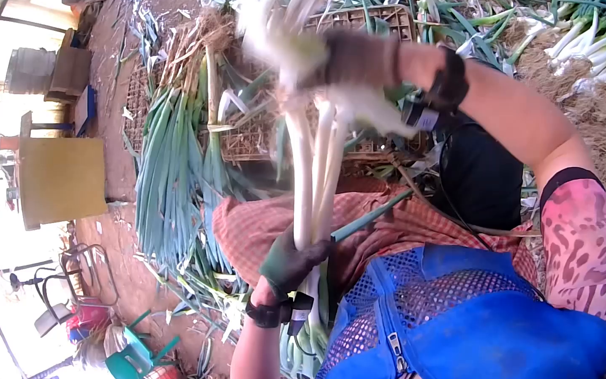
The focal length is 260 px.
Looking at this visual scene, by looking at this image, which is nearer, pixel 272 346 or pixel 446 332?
pixel 446 332

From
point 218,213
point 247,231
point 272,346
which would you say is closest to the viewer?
point 272,346

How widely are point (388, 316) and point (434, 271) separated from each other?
3.31 inches

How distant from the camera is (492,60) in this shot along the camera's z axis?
2.016 ft

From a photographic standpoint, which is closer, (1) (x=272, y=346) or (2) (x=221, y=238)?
(1) (x=272, y=346)

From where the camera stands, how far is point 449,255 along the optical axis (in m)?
0.298

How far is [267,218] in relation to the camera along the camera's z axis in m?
0.508

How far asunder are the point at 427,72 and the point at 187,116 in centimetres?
73.2

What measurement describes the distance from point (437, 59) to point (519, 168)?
0.303m

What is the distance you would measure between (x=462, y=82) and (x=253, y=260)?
43.8 centimetres

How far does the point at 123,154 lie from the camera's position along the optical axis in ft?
4.538

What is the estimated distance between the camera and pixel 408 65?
0.709 ft

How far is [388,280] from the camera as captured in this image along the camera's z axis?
34.0cm

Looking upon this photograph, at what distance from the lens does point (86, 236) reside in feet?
5.715

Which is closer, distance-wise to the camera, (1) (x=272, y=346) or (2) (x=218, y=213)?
(1) (x=272, y=346)

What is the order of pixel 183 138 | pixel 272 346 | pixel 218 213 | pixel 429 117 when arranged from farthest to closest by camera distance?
pixel 183 138 → pixel 218 213 → pixel 272 346 → pixel 429 117

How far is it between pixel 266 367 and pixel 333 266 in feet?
0.761

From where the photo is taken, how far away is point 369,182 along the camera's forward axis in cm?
76.1

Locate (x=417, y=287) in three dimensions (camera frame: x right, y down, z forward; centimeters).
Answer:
(13.1, 11.2, 26.2)

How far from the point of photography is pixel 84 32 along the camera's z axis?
1.554m

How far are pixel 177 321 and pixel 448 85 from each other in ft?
5.580

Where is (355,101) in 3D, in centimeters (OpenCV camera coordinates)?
(6.1, -10.1, 28.3)

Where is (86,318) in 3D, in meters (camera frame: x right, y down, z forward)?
(-2.119, 1.291, 1.636)
